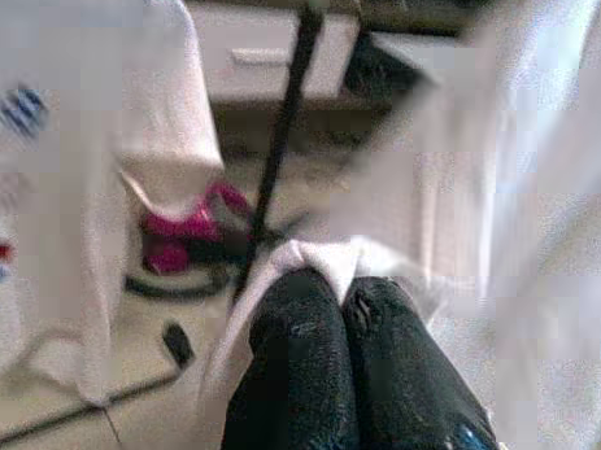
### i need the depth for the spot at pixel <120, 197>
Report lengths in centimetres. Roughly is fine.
~46 centimetres

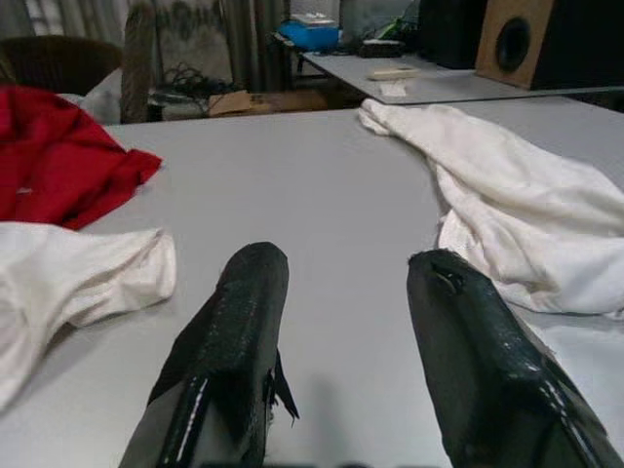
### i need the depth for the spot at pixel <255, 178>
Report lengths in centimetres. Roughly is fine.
~46 centimetres

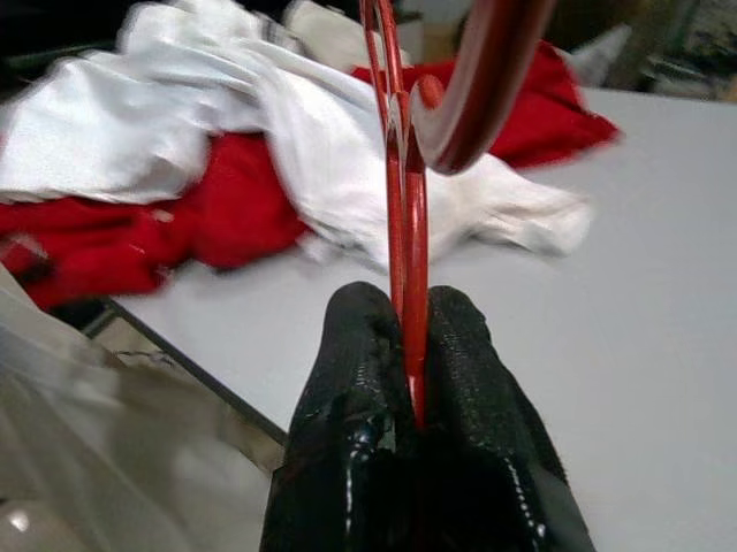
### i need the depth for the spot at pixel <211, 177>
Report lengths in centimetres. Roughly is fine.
~35 centimetres

